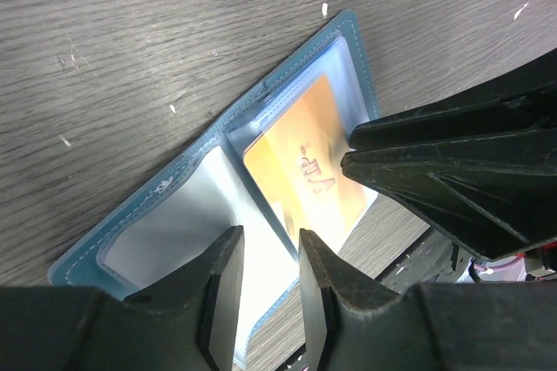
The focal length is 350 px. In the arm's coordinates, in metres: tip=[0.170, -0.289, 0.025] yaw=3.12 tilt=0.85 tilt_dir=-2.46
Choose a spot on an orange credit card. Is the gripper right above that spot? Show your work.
Orange credit card: at (316, 200)
Spot straight below the gripper: (255, 228)
Error right in the picture: about 0.031 m
Error up in the picture: about 0.009 m
Picture right, in the arm's axes = (cos(yaw), sin(yaw)) = (cos(3.12), sin(3.12)) = (-1.000, 0.022)
Picture up, in the arm's axes = (-sin(yaw), cos(yaw)) = (-0.022, -1.000)
Move = error right * picture right + error up * picture up = 0.031 * (-1.000, 0.022) + 0.009 * (-0.022, -1.000) = (-0.031, -0.008) m
Target = tip + move = (0.170, -0.289) + (-0.031, -0.008) = (0.139, -0.297) m
Distance to move = sqrt((-0.031)^2 + (-0.008)^2) = 0.032 m
Lined up (within 0.02 m)? 0.032 >= 0.02, so no
